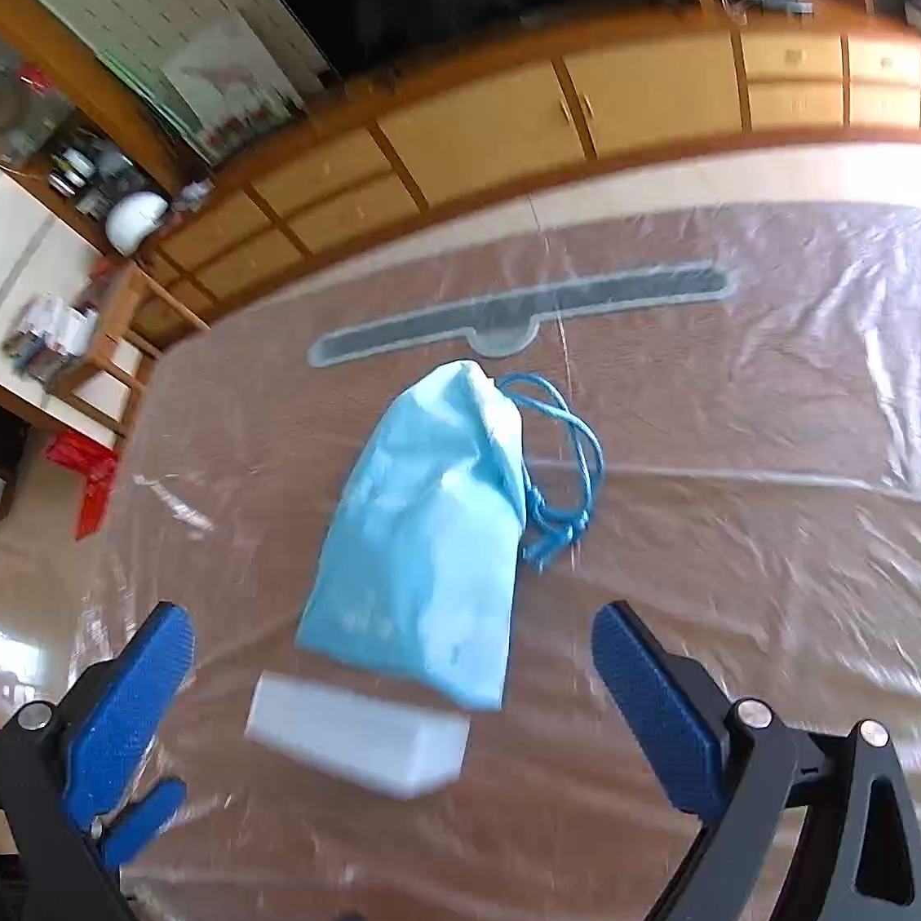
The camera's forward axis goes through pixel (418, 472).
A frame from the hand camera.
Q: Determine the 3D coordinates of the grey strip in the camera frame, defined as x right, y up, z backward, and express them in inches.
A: (2.8, 3.7, -10.9)
